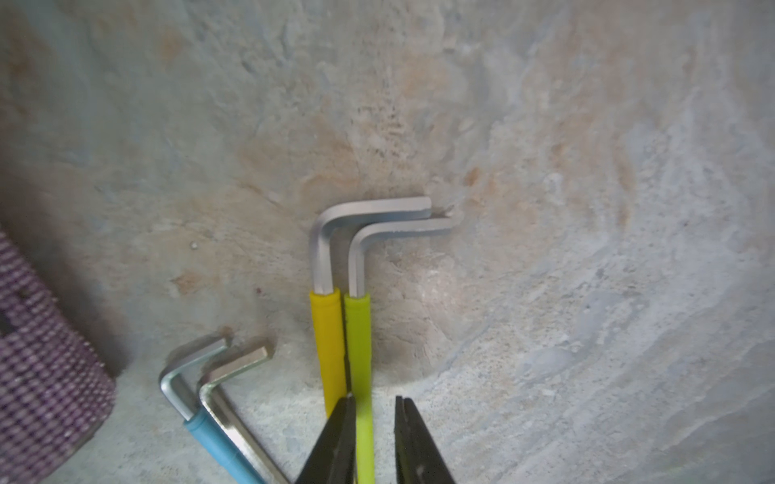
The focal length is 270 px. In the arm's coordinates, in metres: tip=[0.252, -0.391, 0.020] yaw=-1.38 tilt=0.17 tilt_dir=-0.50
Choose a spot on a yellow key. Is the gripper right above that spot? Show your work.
Yellow key: pixel (329, 335)
Going straight down, the gripper lands at: (377, 385)
Offset right in the image ≈ -0.016 m
Offset up in the image ≈ 0.028 m
Image right, in the arm's axes = (cos(yaw), sin(yaw)) = (cos(-1.38), sin(-1.38)) = (0.190, -0.982)
Image up, in the arm's axes = (-sin(yaw), cos(yaw)) = (0.982, 0.190)
Move = offset right · image right + offset up · image up = -0.016 · (0.190, -0.982) + 0.028 · (0.982, 0.190) = (0.024, 0.021) m
New position = tip + move = (0.252, -0.391) + (0.024, 0.021) = (0.276, -0.370) m
Length of the move = √(0.024² + 0.021²) = 0.032 m
Lined up (within 0.02 m)? 0.032 ≥ 0.02, so no
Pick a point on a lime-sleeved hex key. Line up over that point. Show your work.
Lime-sleeved hex key: pixel (359, 335)
Going straight down, the gripper lands at: (377, 385)
Offset right in the image ≈ -0.007 m
Offset up in the image ≈ 0.027 m
Image right, in the arm's axes = (cos(yaw), sin(yaw)) = (cos(-1.38), sin(-1.38)) = (0.190, -0.982)
Image up, in the arm's axes = (-sin(yaw), cos(yaw)) = (0.982, 0.190)
Move = offset right · image right + offset up · image up = -0.007 · (0.190, -0.982) + 0.027 · (0.982, 0.190) = (0.025, 0.012) m
New position = tip + move = (0.252, -0.391) + (0.025, 0.012) = (0.277, -0.379) m
Length of the move = √(0.025² + 0.012²) = 0.028 m
Lined up before the move (within 0.02 m)? 0.028 ≥ 0.02, so no
